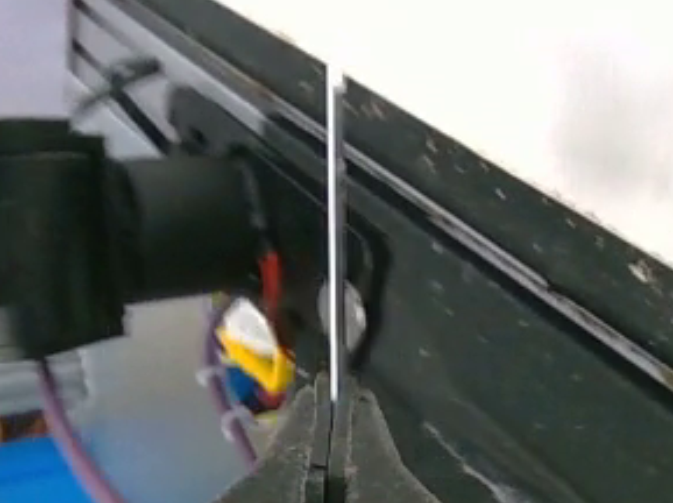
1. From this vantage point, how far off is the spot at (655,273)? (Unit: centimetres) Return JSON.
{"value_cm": 23}
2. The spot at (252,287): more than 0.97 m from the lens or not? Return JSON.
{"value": false}
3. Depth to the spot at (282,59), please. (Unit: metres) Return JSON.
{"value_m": 0.39}
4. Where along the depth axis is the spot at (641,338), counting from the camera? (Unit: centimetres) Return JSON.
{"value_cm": 24}
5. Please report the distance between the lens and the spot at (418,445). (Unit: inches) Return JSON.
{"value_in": 13}
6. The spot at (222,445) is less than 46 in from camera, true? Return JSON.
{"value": true}
